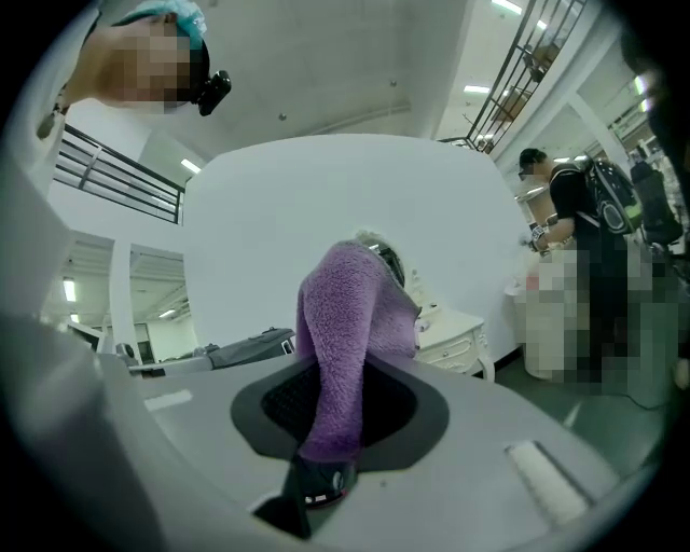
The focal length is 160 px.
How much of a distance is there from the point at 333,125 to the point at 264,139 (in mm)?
1922

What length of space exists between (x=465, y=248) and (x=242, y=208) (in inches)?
88.57

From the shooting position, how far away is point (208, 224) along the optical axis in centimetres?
165.9

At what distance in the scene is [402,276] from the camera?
4.239 ft

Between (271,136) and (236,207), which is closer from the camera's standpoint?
(236,207)

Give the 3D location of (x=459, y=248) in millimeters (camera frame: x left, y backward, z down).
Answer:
(-961, -1195, -190)

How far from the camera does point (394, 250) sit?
4.230 feet

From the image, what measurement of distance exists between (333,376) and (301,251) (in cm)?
138.7

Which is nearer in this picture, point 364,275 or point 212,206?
point 364,275

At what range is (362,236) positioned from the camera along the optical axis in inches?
51.23

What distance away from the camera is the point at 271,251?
1.460 meters

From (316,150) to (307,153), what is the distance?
0.325ft

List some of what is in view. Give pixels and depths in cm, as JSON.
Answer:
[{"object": "cloth", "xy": [343, 356], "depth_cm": 8.8}]

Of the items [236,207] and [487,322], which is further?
[236,207]

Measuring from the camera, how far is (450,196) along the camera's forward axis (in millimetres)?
1250

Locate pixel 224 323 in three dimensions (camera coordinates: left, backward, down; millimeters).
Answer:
(1319, -1508, 581)

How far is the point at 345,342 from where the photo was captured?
9.0 centimetres

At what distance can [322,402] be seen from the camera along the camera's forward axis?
8.2 cm
